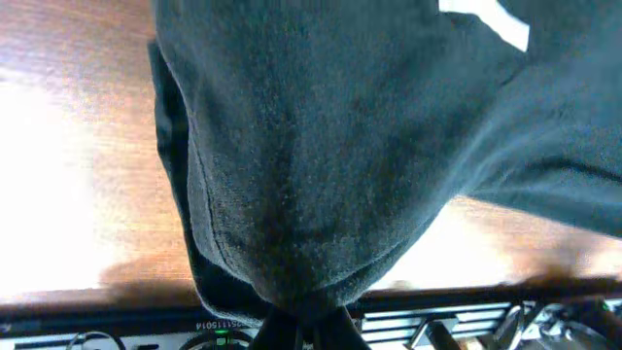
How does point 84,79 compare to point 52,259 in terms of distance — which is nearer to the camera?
point 84,79

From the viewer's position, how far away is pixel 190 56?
0.487 feet

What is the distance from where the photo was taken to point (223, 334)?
0.847ft

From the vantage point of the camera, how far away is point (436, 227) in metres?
0.303

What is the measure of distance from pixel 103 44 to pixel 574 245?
514 mm

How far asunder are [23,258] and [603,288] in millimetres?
684

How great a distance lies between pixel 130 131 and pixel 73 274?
0.126 meters

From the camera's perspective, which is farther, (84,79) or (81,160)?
(81,160)

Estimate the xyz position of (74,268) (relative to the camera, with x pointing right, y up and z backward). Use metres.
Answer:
(-0.174, -0.068, -0.228)

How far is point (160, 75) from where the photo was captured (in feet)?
0.575

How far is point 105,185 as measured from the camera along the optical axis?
8.02 inches

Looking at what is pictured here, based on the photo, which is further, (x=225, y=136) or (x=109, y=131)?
(x=109, y=131)

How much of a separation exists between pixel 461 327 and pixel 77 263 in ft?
1.338

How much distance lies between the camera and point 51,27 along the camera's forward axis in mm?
157

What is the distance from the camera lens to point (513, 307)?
0.391m

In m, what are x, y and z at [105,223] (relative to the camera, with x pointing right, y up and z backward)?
(-0.143, -0.033, -0.217)

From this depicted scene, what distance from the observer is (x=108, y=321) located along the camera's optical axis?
0.240 meters
